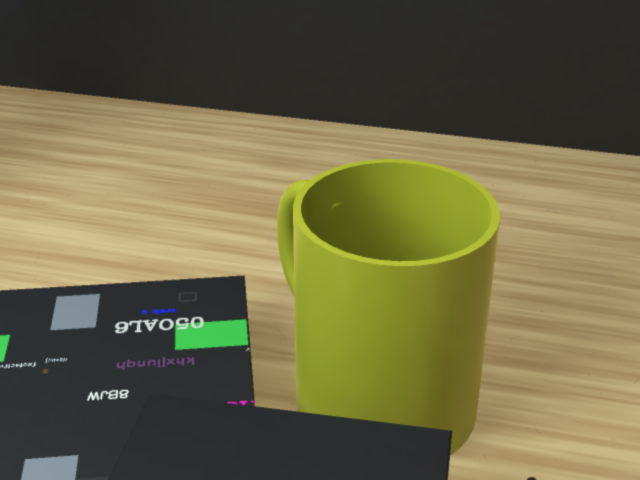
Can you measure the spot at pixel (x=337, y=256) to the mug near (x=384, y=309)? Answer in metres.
about 0.026 m
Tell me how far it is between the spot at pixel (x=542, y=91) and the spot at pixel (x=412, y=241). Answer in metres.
about 0.236 m
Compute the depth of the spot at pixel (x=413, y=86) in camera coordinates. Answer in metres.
about 0.634 m
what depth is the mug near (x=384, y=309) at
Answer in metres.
about 0.351 m
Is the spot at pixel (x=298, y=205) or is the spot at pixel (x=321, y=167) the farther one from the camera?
the spot at pixel (x=321, y=167)
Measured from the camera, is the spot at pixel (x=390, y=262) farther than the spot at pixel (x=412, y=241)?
no
